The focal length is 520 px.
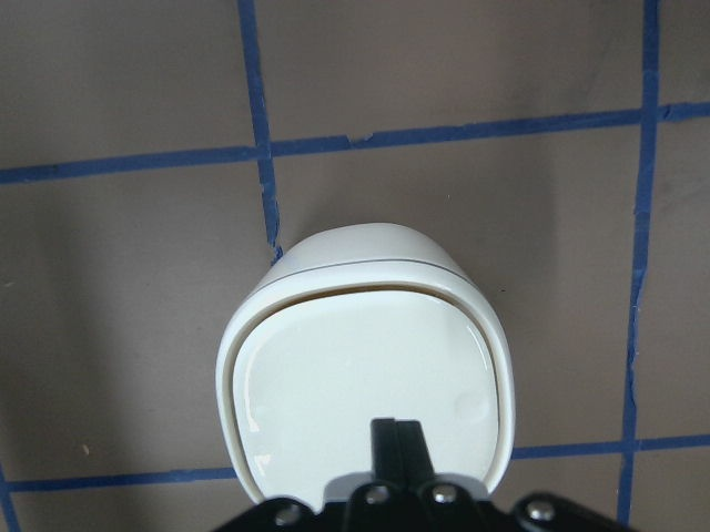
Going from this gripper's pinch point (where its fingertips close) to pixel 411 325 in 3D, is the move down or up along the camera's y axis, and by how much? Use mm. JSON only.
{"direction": "up", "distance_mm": 33}

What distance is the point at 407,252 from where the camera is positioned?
0.773 feet

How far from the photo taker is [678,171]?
32.6cm

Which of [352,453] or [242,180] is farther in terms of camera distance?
[242,180]

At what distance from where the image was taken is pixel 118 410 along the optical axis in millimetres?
380

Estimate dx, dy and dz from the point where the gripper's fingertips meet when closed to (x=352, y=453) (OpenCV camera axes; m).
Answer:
(-0.014, 0.027, 0.071)

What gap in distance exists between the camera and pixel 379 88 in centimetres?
31.6

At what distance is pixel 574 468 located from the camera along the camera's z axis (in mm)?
386

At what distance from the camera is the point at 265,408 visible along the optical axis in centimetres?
22.5

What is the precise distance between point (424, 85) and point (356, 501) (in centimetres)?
26.3

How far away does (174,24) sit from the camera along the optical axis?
30.7cm

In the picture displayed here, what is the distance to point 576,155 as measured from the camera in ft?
1.066

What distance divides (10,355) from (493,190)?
1.171 feet

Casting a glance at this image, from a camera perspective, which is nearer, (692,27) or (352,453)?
(352,453)

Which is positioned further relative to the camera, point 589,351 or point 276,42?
point 589,351

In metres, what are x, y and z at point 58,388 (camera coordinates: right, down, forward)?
(-0.218, 0.090, 0.376)

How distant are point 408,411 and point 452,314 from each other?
49 mm

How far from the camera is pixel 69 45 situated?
311 mm

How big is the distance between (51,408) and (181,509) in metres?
0.125

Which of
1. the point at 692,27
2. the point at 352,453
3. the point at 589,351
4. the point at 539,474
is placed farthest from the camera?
the point at 539,474

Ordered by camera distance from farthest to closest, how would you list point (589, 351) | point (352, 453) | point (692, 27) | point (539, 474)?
point (539, 474) → point (589, 351) → point (692, 27) → point (352, 453)

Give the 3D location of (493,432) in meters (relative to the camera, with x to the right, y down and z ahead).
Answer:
(0.059, 0.073, 0.225)

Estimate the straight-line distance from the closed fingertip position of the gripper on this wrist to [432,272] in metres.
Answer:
0.076

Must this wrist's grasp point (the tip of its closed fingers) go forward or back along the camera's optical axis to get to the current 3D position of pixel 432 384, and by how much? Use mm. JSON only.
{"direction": "forward", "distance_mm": 59}

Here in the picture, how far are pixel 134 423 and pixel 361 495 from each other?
1.060 feet

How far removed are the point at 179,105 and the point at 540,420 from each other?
1.077 feet

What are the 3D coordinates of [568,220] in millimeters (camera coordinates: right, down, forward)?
(138, -30, 336)
